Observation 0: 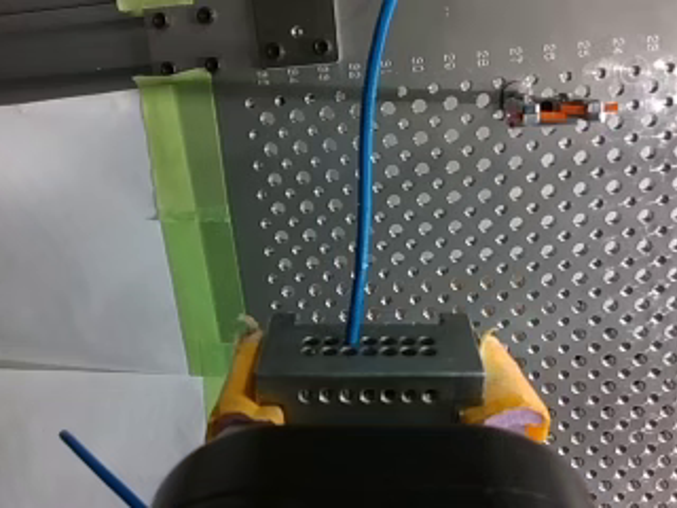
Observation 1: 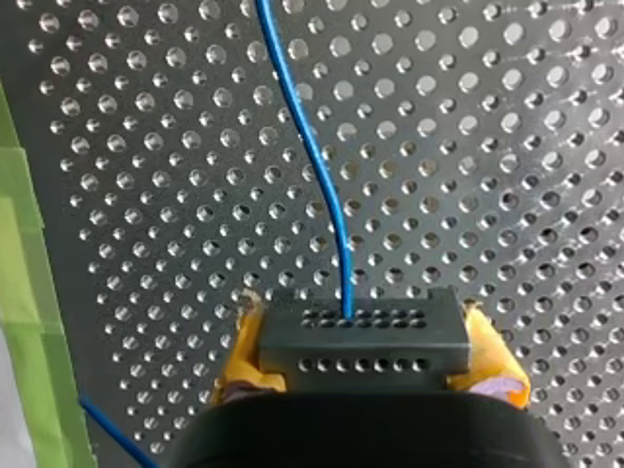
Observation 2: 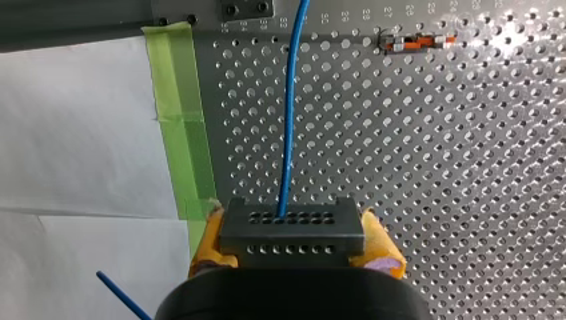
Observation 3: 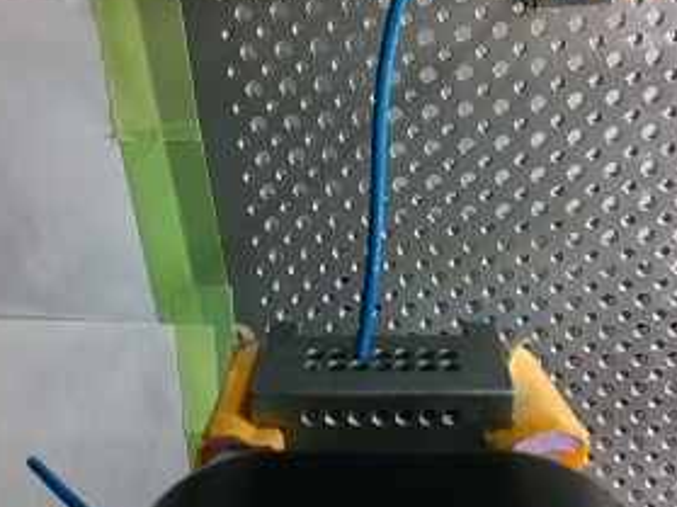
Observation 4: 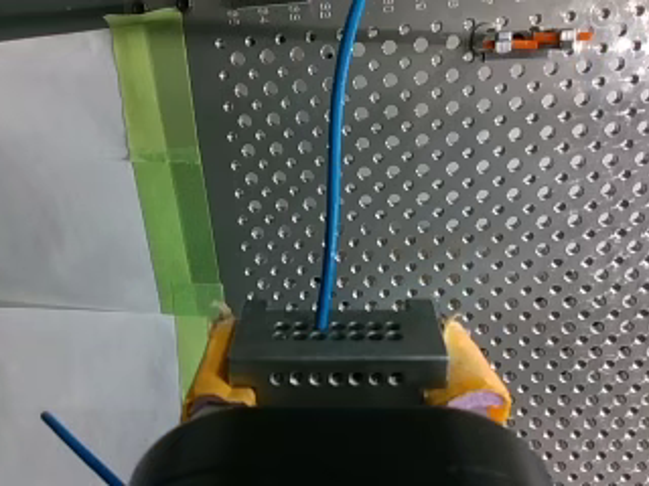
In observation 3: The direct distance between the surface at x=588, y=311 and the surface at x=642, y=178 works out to 0.086 meters.
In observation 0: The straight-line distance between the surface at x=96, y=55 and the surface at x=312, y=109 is 0.149 meters.
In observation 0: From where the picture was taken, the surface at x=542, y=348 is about 0.440 meters away.
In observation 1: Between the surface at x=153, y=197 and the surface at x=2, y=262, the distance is 0.103 meters.
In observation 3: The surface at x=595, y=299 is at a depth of 0.437 meters.
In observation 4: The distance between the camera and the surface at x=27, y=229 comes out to 0.469 meters.
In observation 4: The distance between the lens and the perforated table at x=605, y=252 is 0.422 meters.
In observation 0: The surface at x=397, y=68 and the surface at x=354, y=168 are 0.068 meters apart.
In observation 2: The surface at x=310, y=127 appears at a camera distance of 0.429 meters.
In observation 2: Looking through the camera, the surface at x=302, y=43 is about 0.400 meters away.
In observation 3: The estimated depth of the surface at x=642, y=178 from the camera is 0.410 meters.
